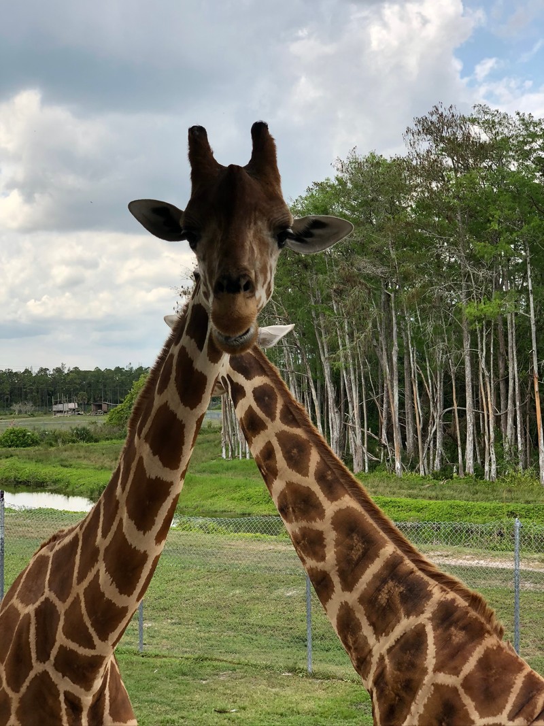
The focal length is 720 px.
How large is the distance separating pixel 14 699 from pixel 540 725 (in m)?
2.04

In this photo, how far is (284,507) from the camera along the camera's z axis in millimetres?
3098

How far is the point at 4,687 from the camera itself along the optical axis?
300 centimetres

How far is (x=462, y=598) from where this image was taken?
2.69 meters

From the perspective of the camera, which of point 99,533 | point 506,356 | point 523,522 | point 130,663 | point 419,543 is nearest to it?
point 99,533

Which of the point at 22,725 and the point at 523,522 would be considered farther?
the point at 523,522

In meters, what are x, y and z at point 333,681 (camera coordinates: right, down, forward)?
(0.72, 3.71, 8.38)

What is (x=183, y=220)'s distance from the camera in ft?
8.01

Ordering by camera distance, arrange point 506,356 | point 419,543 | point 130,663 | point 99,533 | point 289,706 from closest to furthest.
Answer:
1. point 99,533
2. point 289,706
3. point 130,663
4. point 419,543
5. point 506,356

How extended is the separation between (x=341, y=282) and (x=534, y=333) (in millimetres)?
9960

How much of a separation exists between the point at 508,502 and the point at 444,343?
398 inches

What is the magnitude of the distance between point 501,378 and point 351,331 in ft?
25.8

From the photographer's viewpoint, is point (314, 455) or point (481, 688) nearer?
point (481, 688)

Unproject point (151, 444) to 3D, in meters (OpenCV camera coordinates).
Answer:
(-0.46, 0.31, 2.72)

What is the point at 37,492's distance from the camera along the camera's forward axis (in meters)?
33.0

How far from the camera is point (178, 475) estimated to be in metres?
2.71

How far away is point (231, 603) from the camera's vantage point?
1180cm

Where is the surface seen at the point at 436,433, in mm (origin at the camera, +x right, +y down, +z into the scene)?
(7347, 3121, 32000)

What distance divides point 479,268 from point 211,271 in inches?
1101

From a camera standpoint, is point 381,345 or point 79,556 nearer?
point 79,556

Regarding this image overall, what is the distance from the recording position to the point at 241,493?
27.5 m

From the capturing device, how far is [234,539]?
16375 mm

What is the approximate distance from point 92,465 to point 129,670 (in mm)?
30485
